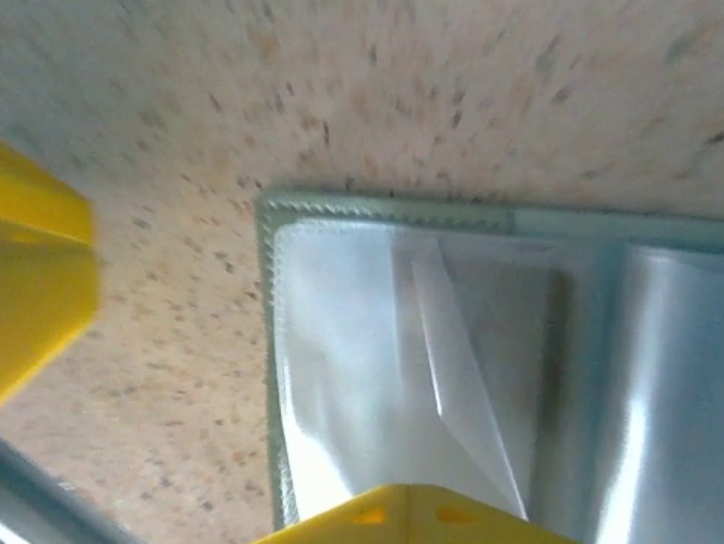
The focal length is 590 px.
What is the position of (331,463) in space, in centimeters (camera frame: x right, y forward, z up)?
(-0.7, 14.3, -4.7)

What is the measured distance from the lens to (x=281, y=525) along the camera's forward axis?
0.528 ft

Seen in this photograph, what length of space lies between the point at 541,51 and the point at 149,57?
0.091 metres

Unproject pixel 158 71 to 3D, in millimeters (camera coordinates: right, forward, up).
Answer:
(-47, 141, 46)

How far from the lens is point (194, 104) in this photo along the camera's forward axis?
139mm

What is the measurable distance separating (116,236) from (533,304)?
11.3cm

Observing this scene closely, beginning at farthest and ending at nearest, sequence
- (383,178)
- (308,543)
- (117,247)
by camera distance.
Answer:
(117,247) > (383,178) > (308,543)

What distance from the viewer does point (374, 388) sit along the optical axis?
131 millimetres

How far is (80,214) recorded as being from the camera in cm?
13.0

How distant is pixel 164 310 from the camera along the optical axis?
6.35 inches

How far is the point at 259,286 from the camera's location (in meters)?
0.143

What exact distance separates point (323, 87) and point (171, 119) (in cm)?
4.3

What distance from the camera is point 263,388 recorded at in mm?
151

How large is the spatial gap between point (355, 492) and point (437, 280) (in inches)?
2.34

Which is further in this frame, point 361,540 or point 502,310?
point 502,310

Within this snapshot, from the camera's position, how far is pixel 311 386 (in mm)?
141

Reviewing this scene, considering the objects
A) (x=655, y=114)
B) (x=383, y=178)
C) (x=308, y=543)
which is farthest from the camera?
(x=383, y=178)

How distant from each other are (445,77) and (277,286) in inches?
2.40

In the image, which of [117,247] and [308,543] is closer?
[308,543]

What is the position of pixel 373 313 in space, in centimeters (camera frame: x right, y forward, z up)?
(0.3, 12.7, -0.9)

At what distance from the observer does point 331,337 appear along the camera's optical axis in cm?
13.4

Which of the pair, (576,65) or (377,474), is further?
(377,474)

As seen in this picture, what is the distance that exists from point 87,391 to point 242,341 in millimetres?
70
